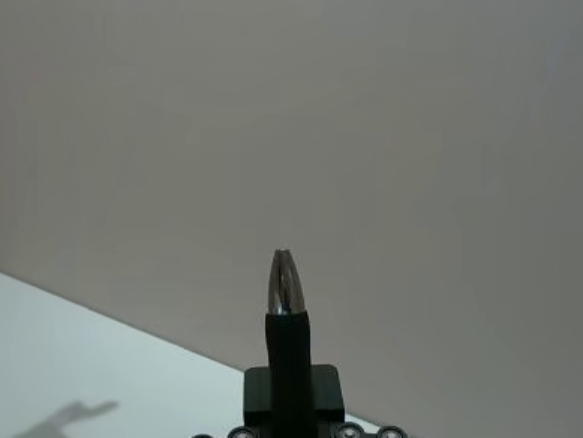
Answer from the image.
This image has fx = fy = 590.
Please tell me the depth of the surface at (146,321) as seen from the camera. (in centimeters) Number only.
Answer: 69.7
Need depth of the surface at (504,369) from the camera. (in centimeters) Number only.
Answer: 45.6
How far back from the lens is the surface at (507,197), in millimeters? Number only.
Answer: 414
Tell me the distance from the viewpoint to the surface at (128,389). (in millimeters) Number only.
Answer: 594
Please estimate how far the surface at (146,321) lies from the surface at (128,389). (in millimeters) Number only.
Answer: 115
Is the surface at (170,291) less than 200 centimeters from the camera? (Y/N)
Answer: Y
